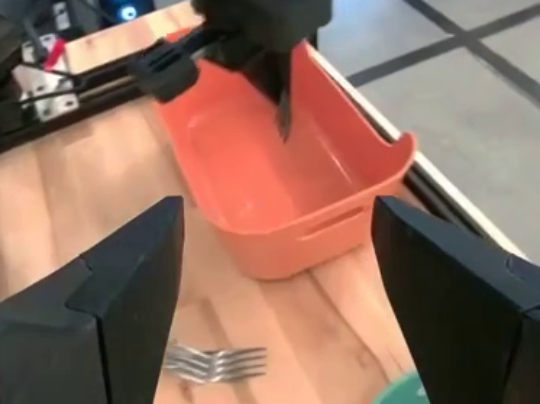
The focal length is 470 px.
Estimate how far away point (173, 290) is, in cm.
9.5
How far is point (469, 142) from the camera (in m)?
1.579
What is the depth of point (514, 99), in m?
1.686
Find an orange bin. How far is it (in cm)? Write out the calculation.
Location: (284, 193)
Edge pixels: (215, 224), (341, 89)
Span in the image = √((341 - 215)² + (224 - 89)²) = 185 px
Real span ≈ 19.1 cm
Distance from the camera = focal length × real span / span in the image = 470 × 19.1 / 185 = 48.5 cm
